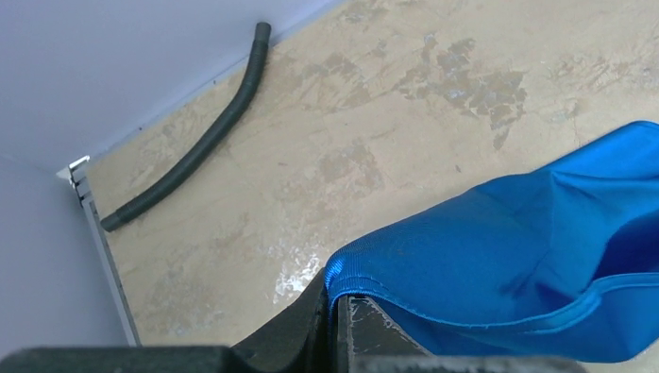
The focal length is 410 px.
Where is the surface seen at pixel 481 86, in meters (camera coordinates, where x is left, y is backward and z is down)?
(-0.204, -0.532, -0.133)

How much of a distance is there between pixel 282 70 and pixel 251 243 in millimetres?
266

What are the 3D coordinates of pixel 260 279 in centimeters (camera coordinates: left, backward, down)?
(8.9, -52.9, 12.0)

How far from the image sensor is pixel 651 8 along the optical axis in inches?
19.78

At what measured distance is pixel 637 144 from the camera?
42.2cm

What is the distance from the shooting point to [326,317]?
10.0 cm

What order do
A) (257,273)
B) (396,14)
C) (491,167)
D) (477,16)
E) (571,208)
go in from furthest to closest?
(396,14)
(477,16)
(257,273)
(491,167)
(571,208)

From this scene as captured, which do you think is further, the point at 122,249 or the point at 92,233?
the point at 92,233

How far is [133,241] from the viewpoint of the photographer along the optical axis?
0.601m

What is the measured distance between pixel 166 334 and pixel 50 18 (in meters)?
0.409

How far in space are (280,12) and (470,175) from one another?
0.386 meters

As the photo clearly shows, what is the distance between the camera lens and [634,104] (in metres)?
0.469

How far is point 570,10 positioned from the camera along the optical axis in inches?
20.97

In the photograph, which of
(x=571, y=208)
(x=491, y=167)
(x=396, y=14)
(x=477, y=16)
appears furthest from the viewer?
(x=396, y=14)

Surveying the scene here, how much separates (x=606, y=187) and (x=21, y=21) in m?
0.680

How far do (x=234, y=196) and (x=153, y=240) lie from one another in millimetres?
133

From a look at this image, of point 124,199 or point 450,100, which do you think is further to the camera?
point 124,199

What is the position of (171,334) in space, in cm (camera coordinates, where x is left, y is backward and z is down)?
(20.6, -53.8, 19.4)

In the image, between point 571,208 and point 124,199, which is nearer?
point 571,208

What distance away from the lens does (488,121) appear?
1.683 feet

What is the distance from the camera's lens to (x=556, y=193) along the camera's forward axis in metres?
0.409

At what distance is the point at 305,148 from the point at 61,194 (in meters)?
0.408

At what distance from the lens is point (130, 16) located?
0.548 m
